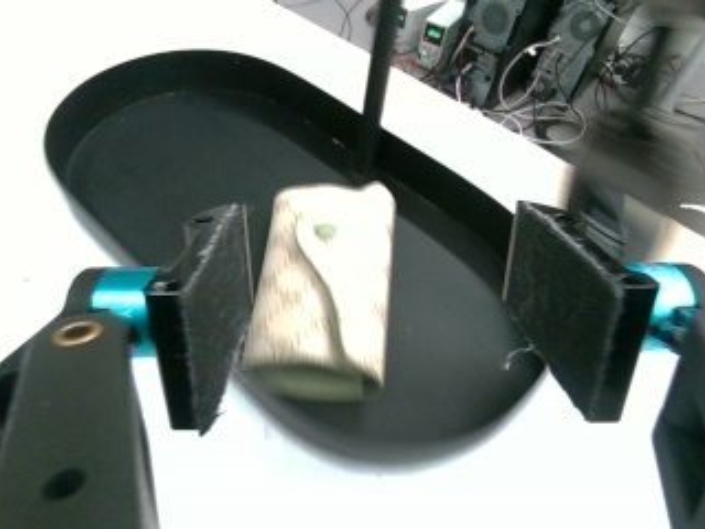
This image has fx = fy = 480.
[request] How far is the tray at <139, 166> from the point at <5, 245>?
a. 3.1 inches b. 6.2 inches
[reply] a
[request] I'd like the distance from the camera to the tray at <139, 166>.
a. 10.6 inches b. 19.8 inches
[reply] a
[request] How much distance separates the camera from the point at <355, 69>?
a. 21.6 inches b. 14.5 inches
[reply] b
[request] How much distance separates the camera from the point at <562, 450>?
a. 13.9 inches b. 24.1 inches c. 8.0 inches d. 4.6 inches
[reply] c
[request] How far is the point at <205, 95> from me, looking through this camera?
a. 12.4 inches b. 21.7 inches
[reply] a
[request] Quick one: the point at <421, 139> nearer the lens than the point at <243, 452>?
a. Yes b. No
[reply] b
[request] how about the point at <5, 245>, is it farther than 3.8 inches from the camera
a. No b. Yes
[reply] b
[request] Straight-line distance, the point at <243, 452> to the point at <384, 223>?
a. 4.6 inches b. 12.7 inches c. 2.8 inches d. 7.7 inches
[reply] a
